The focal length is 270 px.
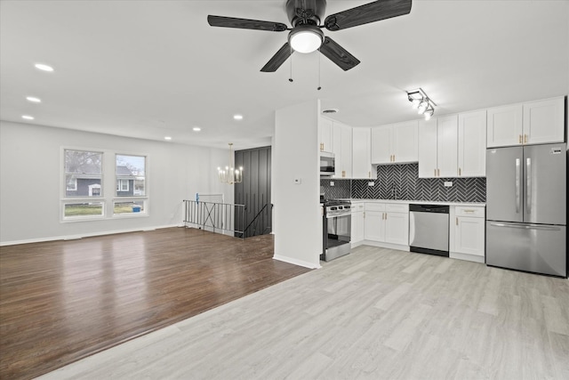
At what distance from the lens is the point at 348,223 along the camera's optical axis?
5.09 m

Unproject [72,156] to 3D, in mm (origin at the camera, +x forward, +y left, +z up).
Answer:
(6570, 5247, 836)

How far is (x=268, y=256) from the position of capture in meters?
4.84

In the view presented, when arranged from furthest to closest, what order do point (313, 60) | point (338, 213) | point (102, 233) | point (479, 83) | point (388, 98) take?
point (102, 233) → point (338, 213) → point (388, 98) → point (479, 83) → point (313, 60)

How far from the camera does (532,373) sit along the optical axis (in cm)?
185

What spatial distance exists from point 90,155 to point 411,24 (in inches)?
300

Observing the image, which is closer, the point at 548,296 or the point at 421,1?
the point at 421,1

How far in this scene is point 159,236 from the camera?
687cm

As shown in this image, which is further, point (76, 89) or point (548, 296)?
point (76, 89)

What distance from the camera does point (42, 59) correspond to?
283 cm

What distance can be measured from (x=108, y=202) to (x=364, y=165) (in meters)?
6.60

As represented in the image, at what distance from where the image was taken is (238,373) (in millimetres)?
1846

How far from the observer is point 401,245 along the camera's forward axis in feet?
17.3

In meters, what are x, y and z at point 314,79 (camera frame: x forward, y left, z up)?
(3.29, -0.37, 1.37)

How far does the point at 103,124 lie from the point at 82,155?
5.19ft

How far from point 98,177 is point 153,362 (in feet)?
21.4

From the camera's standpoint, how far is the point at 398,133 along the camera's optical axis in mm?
5469

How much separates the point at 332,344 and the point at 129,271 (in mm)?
3286

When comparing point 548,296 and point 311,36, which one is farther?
point 548,296

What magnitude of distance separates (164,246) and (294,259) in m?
3.10

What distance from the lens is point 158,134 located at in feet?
22.9

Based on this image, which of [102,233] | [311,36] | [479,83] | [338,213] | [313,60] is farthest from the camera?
[102,233]

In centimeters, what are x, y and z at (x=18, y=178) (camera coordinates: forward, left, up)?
(577, 579, 25)
